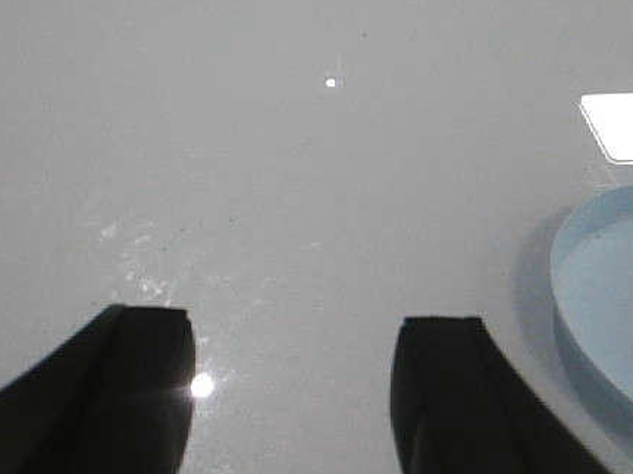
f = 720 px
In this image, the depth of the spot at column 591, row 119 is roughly 0.527 m.
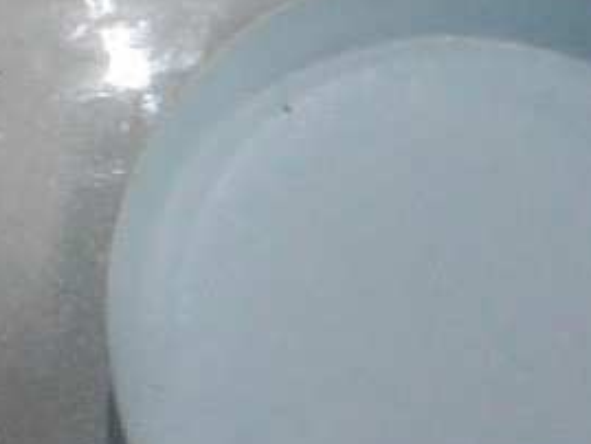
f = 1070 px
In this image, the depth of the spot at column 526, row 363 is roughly 0.268 m.
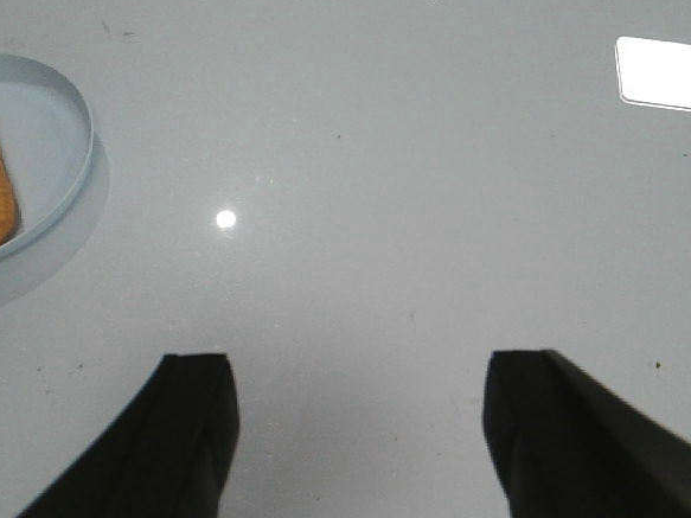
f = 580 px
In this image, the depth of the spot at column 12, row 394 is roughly 0.339 m.
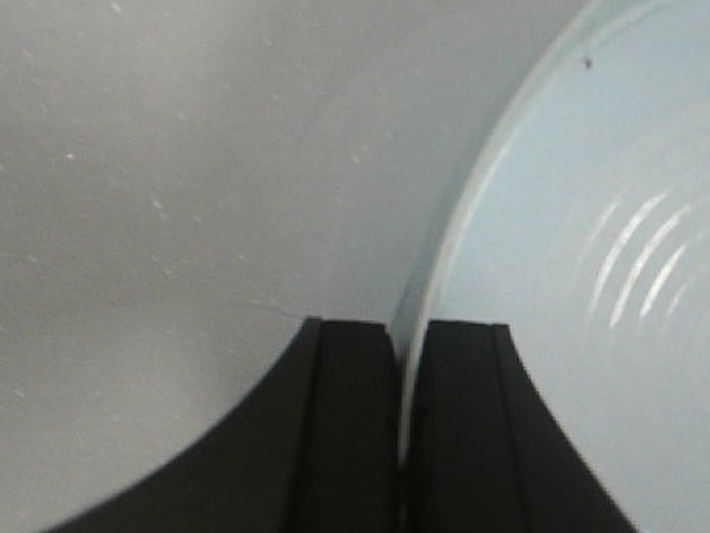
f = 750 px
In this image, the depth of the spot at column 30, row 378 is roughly 0.148 m.
